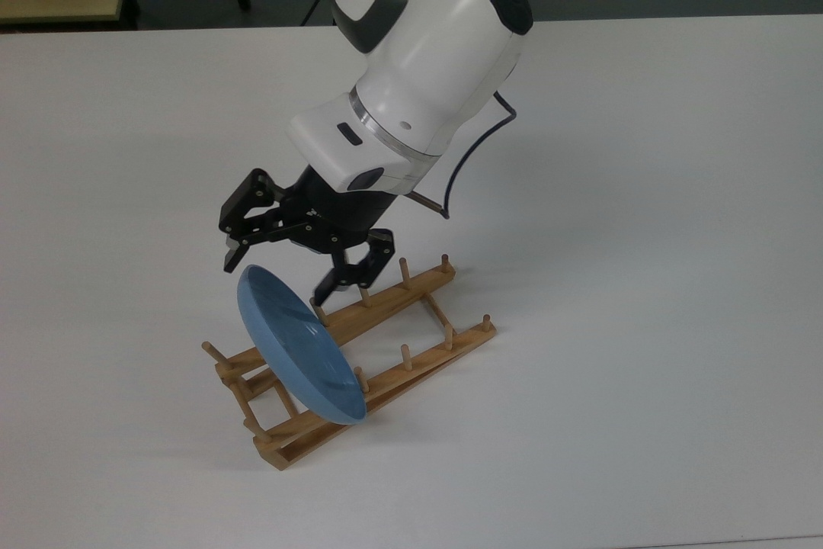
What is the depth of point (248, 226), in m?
0.600
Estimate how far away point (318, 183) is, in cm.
55.2
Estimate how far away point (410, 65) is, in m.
0.487
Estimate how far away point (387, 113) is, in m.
0.506
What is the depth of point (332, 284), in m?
0.647
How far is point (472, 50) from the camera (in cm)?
47.6
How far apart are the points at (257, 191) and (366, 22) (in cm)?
16.3
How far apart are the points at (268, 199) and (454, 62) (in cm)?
20.7
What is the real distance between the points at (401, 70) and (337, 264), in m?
0.205
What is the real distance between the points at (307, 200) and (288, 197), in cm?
2.3
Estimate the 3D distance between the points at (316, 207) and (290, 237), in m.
0.050
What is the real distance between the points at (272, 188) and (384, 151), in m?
0.121
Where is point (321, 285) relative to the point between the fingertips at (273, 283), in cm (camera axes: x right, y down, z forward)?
4.3, 0.2, 1.6
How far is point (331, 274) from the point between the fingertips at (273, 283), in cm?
5.5
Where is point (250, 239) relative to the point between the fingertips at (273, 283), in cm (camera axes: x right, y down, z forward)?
-0.2, -3.9, -5.6
